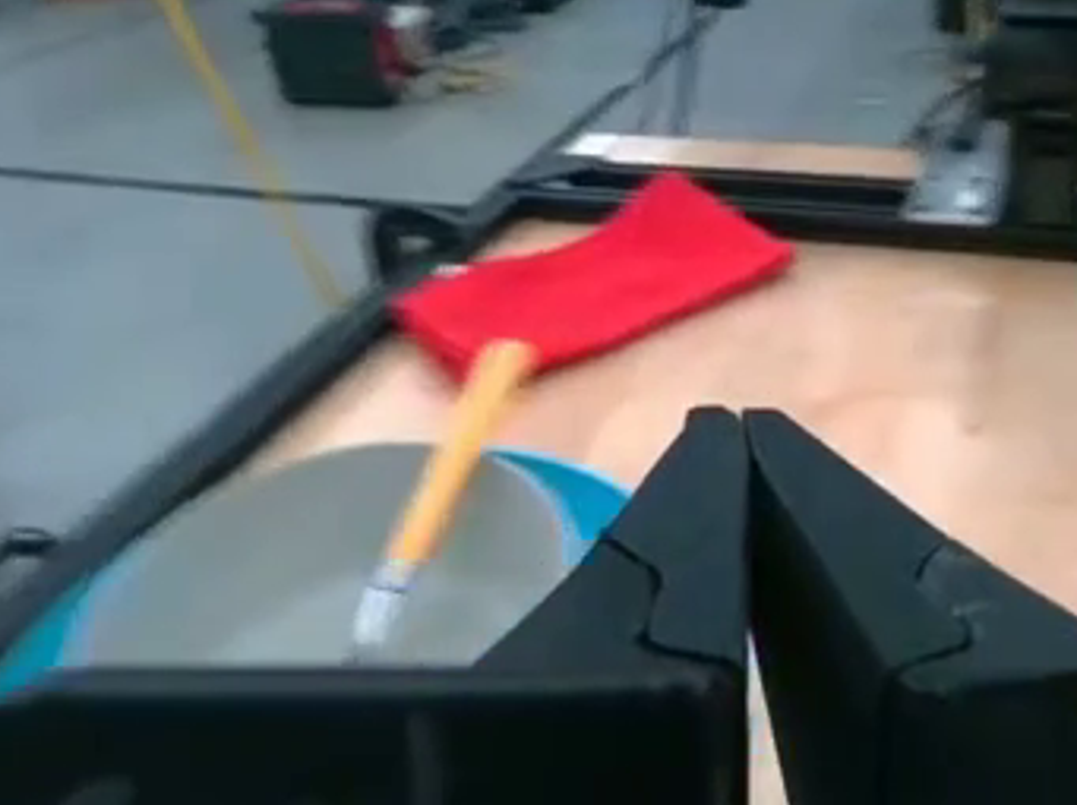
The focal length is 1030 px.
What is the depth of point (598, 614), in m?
0.063
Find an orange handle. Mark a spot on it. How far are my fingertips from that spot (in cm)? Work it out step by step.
Where the fingertips would meet: at (746, 463), depth ≈ 11.0 cm
Orange handle: at (506, 358), depth ≈ 40.2 cm
Forward = object depth − fingertip depth = 40.2 − 11.0 = 29.2 cm
Right of the fingertips ≈ -6.7 cm
Down from the fingertips ≈ 1.0 cm
Distance = √(forward² + right² + down²) = √(29.2² + (-6.7)² + 1.0²) = 30.0 cm
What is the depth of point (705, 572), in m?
0.069
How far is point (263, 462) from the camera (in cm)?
51.5
